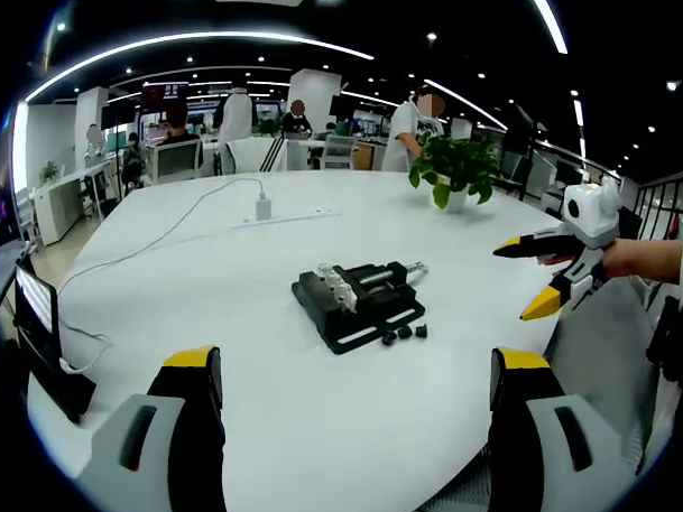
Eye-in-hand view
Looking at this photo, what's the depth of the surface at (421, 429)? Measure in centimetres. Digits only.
17.0
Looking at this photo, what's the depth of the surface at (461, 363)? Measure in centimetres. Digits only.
24.1
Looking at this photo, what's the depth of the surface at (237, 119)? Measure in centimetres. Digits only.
162.8
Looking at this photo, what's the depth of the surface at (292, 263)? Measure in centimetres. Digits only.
40.2
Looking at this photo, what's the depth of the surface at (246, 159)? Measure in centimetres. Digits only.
103.0
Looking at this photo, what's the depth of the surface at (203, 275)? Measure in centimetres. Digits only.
34.1
